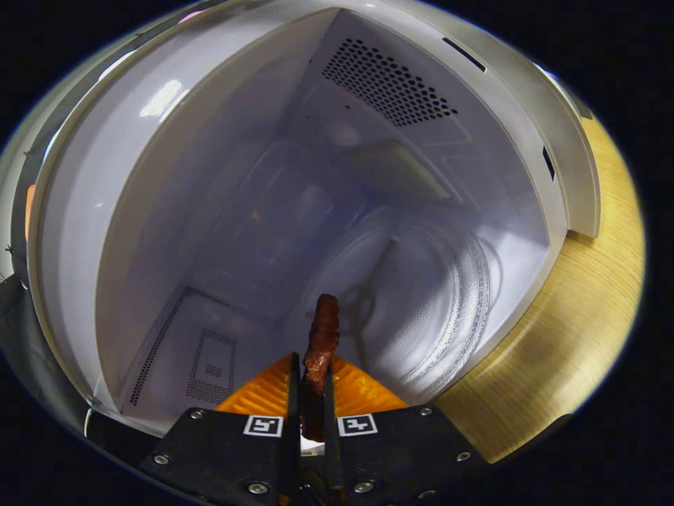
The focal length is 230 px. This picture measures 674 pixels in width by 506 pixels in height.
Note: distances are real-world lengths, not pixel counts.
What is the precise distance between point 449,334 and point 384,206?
0.172 meters

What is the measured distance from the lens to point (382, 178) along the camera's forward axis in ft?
0.677

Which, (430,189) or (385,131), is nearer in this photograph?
(385,131)

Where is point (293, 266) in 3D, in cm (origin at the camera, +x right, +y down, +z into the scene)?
(-5.6, 2.0, 29.2)

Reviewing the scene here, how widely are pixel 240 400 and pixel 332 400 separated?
0.040m

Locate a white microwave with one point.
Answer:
(575, 169)

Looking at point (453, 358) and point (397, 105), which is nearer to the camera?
point (397, 105)

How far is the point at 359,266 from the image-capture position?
234 mm

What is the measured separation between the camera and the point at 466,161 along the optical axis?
3.95 inches

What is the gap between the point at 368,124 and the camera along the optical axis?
0.128m

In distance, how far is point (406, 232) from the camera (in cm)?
20.3

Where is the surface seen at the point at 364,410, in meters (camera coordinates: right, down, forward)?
(0.014, 0.073, 0.072)

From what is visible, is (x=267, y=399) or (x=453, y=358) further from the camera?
(x=453, y=358)

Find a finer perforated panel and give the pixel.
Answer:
[210,369]

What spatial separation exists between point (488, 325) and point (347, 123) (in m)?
0.177

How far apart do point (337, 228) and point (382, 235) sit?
3.02 inches

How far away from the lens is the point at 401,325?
0.161 m

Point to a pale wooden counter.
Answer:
(589,309)

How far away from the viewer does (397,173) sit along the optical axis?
17.7 cm

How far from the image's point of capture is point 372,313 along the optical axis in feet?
0.621

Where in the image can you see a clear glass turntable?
[448, 295]
